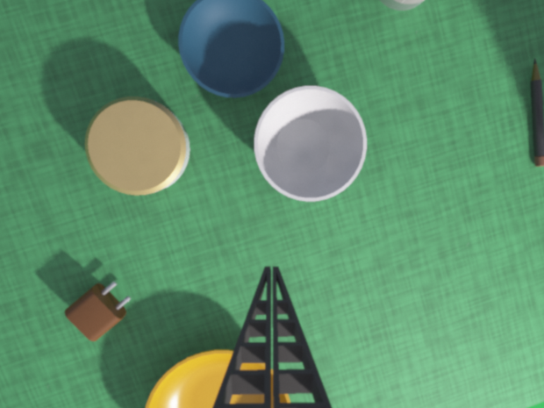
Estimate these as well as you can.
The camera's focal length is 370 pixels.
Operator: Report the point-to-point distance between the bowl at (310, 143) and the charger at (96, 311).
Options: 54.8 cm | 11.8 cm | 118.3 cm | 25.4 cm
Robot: 25.4 cm
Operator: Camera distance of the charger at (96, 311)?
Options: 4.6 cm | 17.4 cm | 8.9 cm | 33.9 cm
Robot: 33.9 cm
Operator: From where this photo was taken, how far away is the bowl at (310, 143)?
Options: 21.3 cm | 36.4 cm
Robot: 36.4 cm
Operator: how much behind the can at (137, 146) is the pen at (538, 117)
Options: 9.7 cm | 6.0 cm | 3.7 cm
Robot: 6.0 cm
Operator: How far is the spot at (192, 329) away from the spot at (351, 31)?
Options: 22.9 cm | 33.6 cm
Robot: 33.6 cm
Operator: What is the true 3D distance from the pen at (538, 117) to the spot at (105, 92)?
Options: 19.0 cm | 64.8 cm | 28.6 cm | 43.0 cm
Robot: 43.0 cm
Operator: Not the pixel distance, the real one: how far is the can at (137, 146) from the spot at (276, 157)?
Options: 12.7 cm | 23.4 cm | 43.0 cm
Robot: 12.7 cm
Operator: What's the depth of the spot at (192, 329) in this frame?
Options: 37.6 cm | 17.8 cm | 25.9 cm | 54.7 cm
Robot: 37.6 cm
